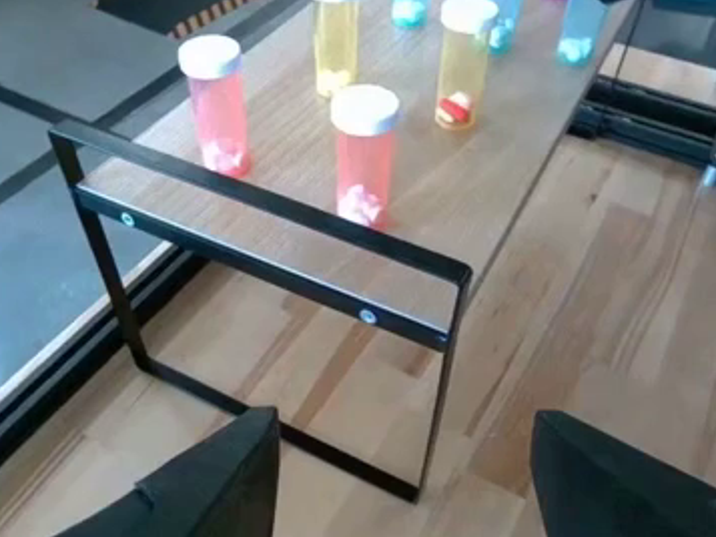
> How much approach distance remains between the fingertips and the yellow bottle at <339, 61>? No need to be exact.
29 centimetres
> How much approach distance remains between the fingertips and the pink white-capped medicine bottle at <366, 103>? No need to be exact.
17 centimetres
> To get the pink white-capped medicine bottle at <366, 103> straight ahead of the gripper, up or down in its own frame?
up
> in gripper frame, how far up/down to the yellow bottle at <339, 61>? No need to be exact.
7 centimetres up
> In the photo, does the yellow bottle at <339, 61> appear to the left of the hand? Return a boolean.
true
